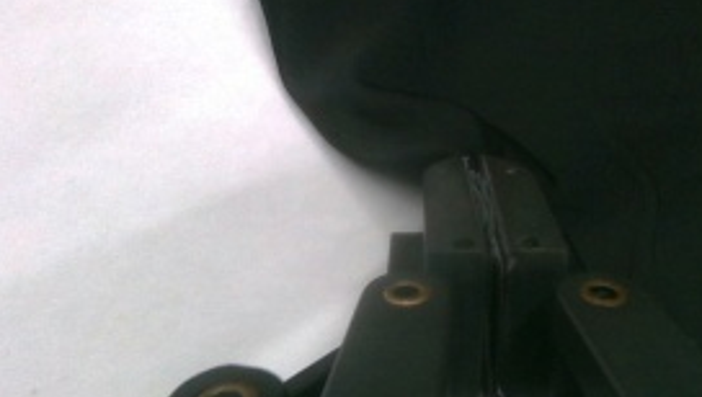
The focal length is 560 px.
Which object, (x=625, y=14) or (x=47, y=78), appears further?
(x=625, y=14)

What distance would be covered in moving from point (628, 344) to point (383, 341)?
27mm

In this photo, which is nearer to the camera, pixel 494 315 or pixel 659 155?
pixel 494 315

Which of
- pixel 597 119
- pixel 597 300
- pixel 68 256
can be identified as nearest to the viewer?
pixel 597 300

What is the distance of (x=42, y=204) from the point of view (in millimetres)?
114

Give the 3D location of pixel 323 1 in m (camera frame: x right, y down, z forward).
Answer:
(-0.006, -0.045, 0.127)

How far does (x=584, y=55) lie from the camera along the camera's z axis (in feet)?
0.510

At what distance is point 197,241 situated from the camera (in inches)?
4.66

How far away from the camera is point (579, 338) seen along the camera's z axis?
62mm

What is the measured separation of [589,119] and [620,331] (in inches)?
3.94

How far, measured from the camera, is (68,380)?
0.348 feet

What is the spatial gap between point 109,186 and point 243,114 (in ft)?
0.102

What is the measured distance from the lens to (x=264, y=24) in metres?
0.127

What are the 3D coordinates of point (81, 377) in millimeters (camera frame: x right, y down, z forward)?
(-47, 32, 107)

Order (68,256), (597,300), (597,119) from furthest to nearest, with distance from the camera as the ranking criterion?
1. (597,119)
2. (68,256)
3. (597,300)

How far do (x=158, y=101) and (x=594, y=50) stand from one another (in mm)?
120

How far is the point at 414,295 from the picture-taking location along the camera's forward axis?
72mm

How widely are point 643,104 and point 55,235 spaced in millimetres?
153

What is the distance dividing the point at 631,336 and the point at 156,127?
0.329 feet

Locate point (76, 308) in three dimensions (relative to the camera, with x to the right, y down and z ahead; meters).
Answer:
(-0.050, 0.020, 0.110)

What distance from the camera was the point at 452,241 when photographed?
0.264 ft

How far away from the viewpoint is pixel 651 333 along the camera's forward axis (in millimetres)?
61

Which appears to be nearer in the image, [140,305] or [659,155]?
[140,305]
